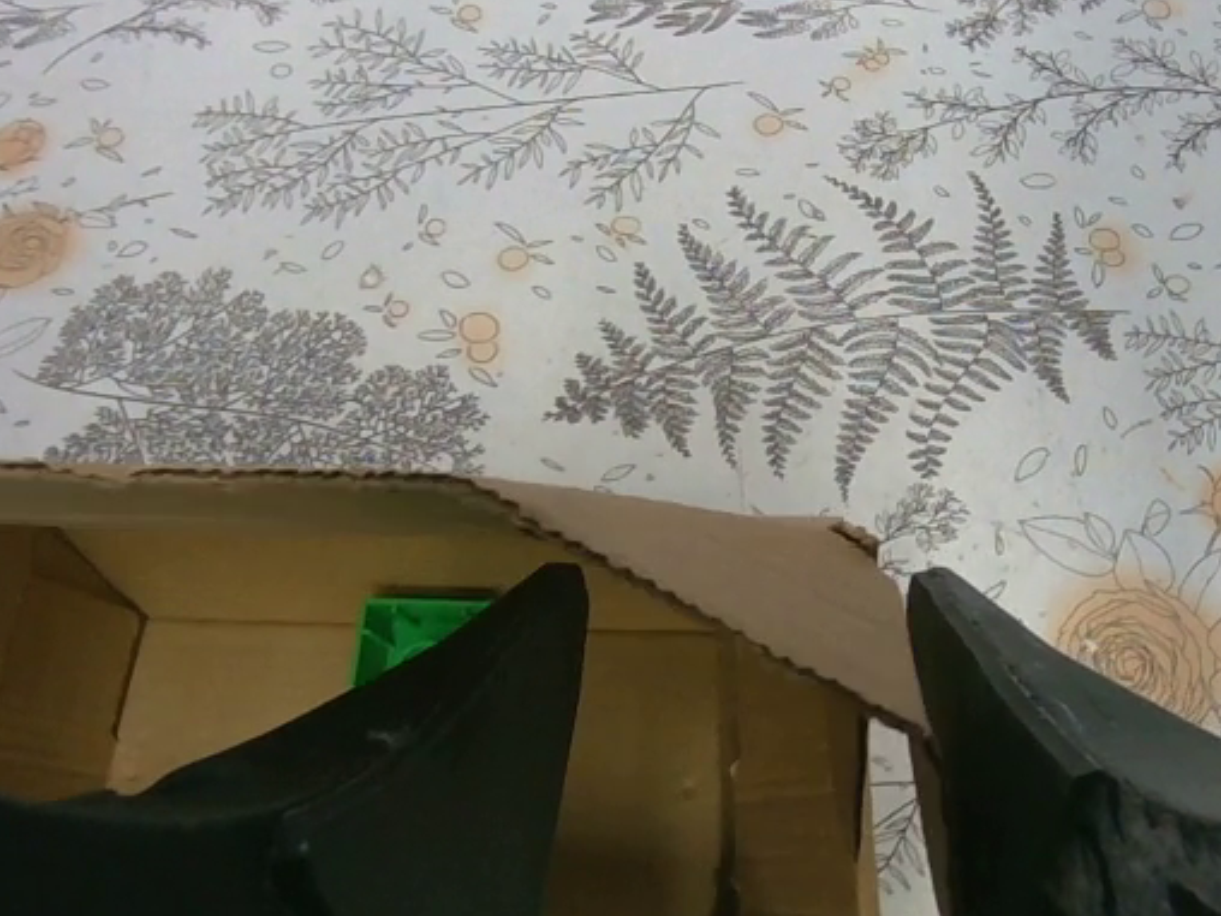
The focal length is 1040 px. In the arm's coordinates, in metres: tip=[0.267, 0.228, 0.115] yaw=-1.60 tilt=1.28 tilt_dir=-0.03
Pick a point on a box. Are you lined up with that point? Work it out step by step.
Box: at (42, 623)
Going straight down, the gripper lands at: (759, 724)
Error right in the picture ~ -0.159 m
Error up in the picture ~ 0.017 m
Picture right, in the arm's axes = (cos(yaw), sin(yaw)) = (cos(-1.60), sin(-1.60)) = (-0.029, -1.000)
Picture up, in the arm's axes = (-sin(yaw), cos(yaw)) = (1.000, -0.029)
Move = error right * picture right + error up * picture up = -0.159 * (-0.029, -1.000) + 0.017 * (1.000, -0.029) = (0.022, 0.159) m
New position = tip + move = (0.267, 0.228) + (0.022, 0.159) = (0.289, 0.387) m
Distance to move = sqrt(0.022**2 + 0.159**2) = 0.161 m
Lined up (within 0.02 m)? 0.161 >= 0.02, so no
